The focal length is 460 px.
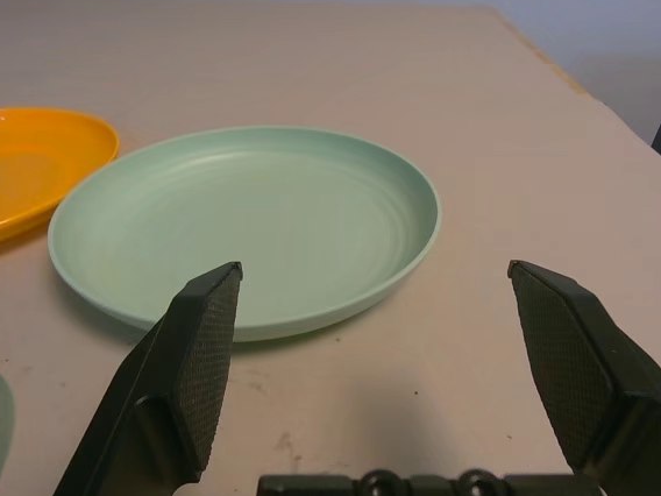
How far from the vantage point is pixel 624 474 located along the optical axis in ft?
0.26

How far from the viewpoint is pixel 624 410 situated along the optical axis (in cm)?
7.5

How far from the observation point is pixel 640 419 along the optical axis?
74 mm

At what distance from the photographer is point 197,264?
0.764 ft
